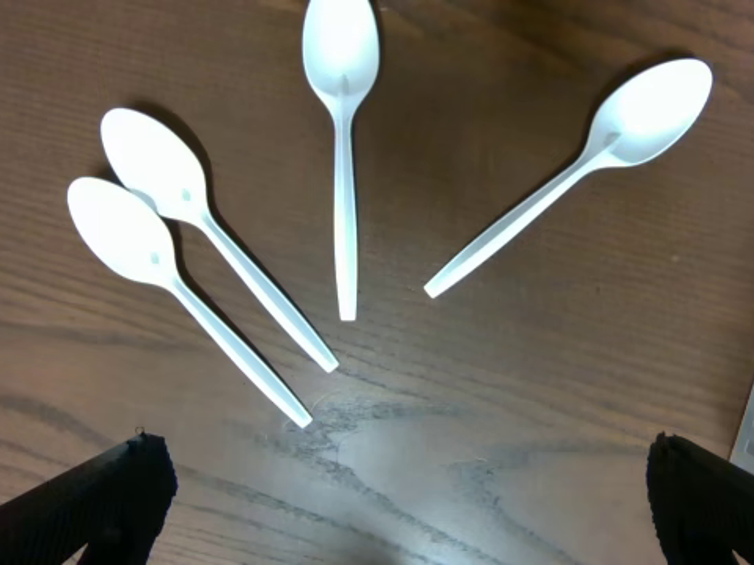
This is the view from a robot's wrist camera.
> From the fingertips, how far forward (along the gripper axis) is the white plastic spoon seen at (341, 30)? (in centimetres)
20.3cm.
